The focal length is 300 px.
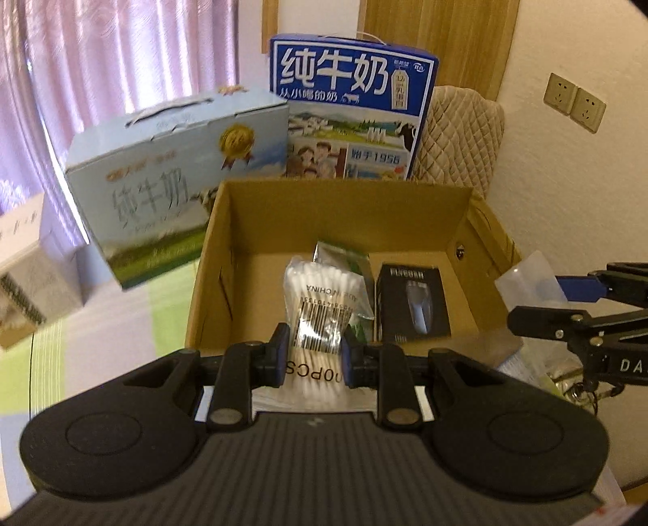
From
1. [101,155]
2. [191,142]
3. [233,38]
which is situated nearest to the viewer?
[101,155]

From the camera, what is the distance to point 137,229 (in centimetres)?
31.6

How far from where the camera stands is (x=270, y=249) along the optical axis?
0.41 meters

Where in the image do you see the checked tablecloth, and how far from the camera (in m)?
(122, 324), 0.326 m

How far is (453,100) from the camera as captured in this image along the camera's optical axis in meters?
0.53

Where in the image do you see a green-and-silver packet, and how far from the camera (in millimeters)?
[344,259], 385 millimeters

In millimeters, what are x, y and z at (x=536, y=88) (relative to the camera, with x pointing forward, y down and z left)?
(527, -437, -567)

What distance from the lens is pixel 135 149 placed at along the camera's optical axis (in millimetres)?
255

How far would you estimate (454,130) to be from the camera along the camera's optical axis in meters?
0.57

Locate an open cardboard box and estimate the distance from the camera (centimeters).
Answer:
[251,219], 37.1 centimeters

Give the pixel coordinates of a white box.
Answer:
(24, 275)

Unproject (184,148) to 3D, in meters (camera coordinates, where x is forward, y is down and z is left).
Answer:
(0.290, -0.119, 0.143)

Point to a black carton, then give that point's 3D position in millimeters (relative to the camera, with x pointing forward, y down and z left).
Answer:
[411,302], at (330, 51, -109)

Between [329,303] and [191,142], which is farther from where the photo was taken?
[191,142]

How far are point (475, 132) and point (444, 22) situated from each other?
0.939ft

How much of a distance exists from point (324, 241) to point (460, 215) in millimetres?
199

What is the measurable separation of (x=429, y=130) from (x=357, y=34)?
0.25m

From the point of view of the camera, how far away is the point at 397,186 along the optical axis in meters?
0.35

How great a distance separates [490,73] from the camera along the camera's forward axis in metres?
0.57

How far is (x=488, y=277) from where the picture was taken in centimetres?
33.7

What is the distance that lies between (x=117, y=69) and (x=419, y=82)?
111.7 centimetres

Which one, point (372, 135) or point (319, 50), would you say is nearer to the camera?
point (319, 50)
